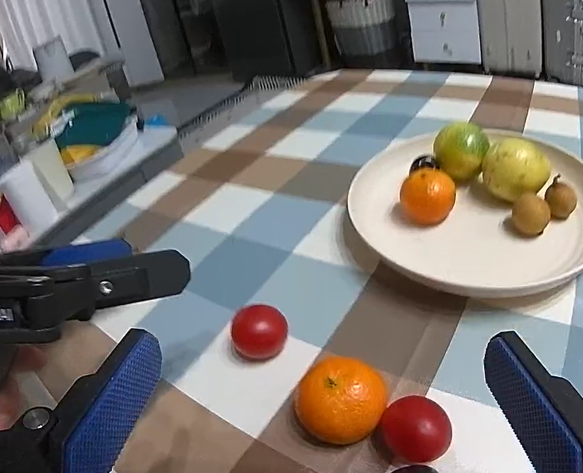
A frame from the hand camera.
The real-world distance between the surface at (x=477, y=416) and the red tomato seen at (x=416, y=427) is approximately 43 millimetres.
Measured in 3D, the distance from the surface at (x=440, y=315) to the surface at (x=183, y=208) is 275 millimetres.
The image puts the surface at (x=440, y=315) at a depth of 222 millimetres.
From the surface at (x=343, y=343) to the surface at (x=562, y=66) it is 1921 millimetres.
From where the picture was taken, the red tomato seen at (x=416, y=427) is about 148 millimetres away.
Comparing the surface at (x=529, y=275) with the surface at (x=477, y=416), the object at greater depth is the surface at (x=529, y=275).
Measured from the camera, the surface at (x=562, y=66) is 1437 millimetres away.
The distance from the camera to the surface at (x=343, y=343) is 225 millimetres.
